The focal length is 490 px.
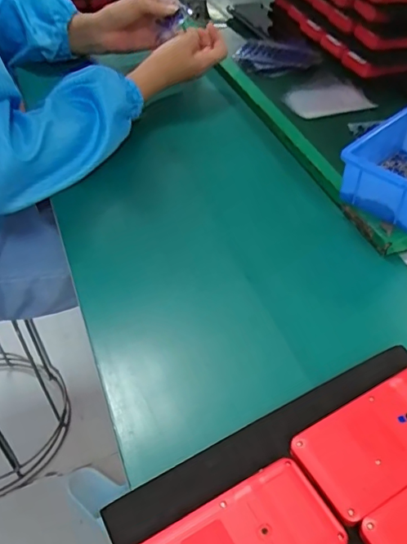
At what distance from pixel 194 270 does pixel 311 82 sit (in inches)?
12.35

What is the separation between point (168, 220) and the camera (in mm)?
593

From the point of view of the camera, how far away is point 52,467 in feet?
3.582

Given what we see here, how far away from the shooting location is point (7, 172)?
496 mm

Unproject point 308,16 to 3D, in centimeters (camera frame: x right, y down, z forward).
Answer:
(17.2, -41.2, 81.7)

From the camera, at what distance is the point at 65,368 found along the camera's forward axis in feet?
4.005

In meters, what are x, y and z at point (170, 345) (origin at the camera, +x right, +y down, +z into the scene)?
(-0.043, 0.099, 0.656)

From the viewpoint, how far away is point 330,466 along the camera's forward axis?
295 mm

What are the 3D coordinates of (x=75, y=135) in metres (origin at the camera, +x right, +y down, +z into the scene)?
(-0.136, -0.145, 0.547)

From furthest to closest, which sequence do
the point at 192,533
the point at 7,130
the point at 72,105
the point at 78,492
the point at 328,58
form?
1. the point at 78,492
2. the point at 328,58
3. the point at 72,105
4. the point at 7,130
5. the point at 192,533

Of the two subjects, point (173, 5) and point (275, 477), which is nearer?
point (275, 477)

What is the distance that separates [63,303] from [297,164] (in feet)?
1.221

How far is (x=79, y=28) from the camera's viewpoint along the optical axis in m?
0.750

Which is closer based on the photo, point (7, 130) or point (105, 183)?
point (7, 130)

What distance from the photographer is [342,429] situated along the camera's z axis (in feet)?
1.028

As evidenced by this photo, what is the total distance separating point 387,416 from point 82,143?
1.377 feet

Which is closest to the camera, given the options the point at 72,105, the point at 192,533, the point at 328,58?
the point at 192,533

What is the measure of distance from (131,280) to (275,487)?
39.7cm

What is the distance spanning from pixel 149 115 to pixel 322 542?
1.888 feet

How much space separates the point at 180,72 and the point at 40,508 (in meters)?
0.883

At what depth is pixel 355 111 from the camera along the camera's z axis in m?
0.628

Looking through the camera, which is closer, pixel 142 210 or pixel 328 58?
pixel 142 210

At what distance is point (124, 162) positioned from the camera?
60.7 centimetres
